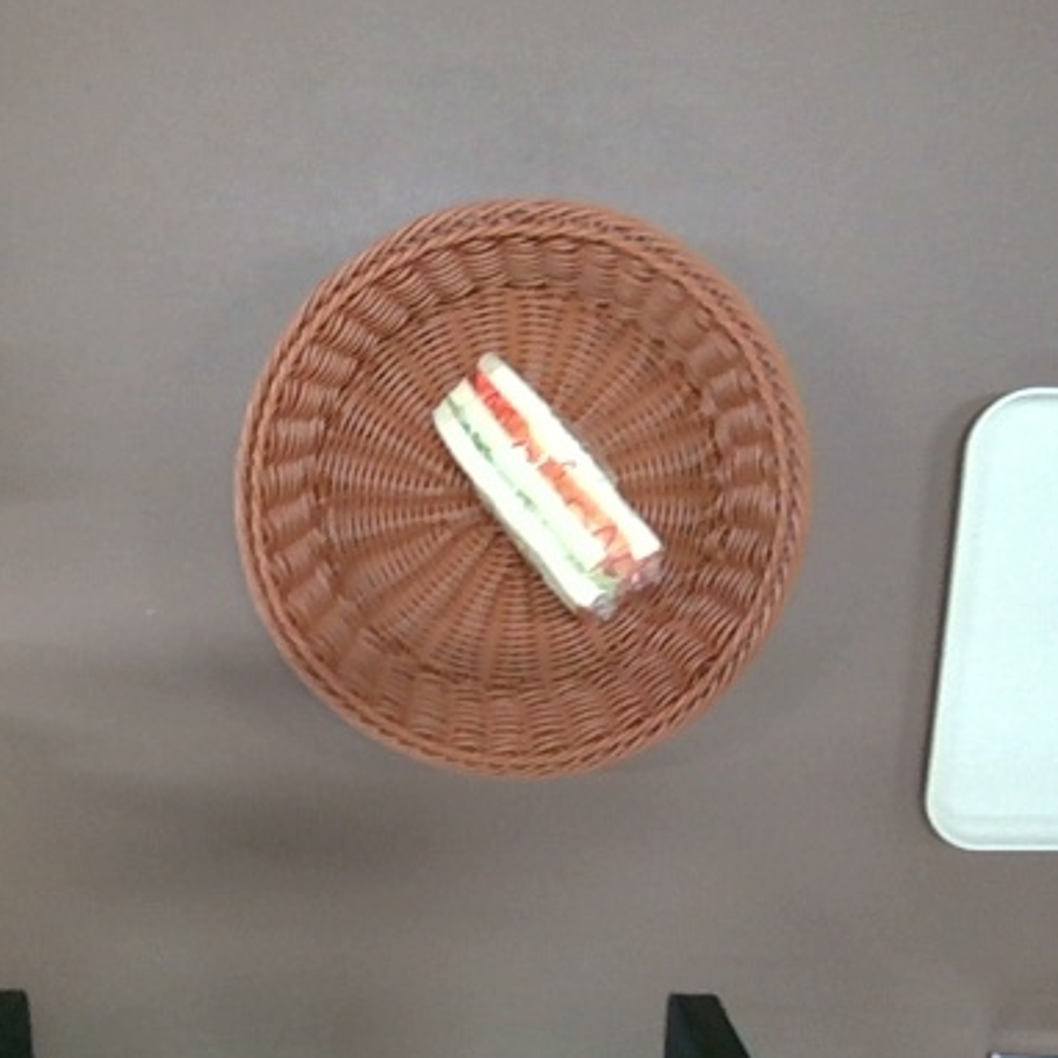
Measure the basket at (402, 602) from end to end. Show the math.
Actual size ≈ 29.2 cm
Edges: (523, 200), (523, 774)
Apparent size = 774 − 200 = 574 px
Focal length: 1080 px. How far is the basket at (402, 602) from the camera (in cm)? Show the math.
Depth = focal length × actual size ÷ apparent size = 1080 × 29.2 ÷ 574 = 54.9 cm
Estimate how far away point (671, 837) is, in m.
0.650
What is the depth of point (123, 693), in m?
0.641
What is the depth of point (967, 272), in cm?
56.7
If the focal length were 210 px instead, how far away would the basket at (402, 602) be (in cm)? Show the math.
Depth = focal length × actual size ÷ apparent size = 210 × 29.2 ÷ 574 = 10.7 cm
